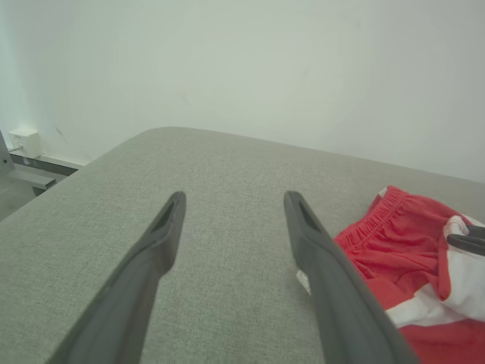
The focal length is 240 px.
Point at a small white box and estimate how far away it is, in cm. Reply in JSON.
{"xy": [23, 137], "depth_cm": 82.4}
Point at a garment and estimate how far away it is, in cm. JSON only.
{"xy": [470, 312], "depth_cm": 18.0}
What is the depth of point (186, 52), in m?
0.63
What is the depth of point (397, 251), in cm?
24.7
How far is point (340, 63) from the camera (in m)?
0.57
